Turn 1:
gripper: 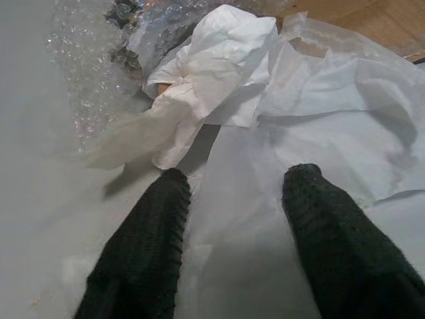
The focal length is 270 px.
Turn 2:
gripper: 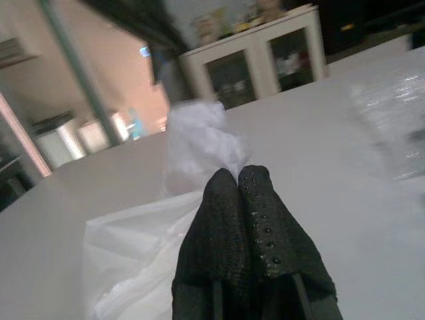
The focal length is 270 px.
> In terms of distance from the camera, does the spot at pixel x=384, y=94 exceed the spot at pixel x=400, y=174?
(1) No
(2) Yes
2
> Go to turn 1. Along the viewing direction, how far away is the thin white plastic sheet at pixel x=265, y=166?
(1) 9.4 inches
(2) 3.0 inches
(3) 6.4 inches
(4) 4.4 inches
4
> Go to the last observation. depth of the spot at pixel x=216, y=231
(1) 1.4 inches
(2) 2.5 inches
2
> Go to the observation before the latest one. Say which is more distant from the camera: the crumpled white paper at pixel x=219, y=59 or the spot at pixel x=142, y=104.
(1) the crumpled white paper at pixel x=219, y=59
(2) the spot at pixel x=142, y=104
2
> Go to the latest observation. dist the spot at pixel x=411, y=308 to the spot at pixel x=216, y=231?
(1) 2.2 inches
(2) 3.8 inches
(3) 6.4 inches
3
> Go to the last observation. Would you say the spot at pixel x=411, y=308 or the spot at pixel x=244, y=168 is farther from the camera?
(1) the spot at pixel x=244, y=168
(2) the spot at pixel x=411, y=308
2
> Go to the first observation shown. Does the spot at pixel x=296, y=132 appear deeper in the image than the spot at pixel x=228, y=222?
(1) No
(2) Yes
2
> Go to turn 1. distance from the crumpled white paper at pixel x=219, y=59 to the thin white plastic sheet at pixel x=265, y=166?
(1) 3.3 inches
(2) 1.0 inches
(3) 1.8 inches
3
